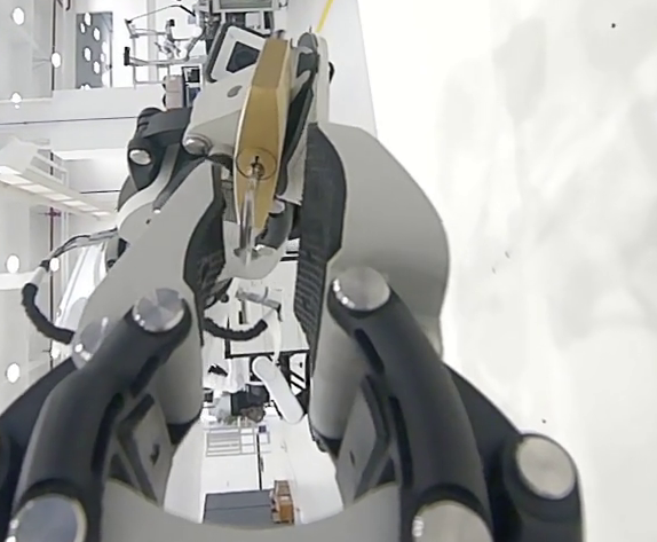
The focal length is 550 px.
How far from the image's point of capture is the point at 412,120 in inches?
19.00

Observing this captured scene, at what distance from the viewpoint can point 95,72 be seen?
19.233 feet

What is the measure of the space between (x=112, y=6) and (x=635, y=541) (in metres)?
6.78

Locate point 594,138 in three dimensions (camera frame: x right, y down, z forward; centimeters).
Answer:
(12.3, -6.3, 26.7)

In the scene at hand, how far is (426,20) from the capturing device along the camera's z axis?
418mm

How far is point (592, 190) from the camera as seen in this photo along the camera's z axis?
10.91 inches

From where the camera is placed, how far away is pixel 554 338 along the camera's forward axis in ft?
1.10

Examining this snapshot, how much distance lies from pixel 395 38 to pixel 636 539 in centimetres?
39.0

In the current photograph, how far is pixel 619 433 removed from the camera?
29.5 centimetres

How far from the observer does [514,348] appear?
1.259 ft

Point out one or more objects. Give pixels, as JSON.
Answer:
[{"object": "lock", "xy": [263, 105]}, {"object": "key", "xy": [243, 218]}, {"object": "keyhole", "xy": [255, 157]}]

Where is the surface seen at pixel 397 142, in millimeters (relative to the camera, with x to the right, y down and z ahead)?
(70, -124, 526)

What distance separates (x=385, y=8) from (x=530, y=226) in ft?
0.92

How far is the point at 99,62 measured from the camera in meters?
5.83
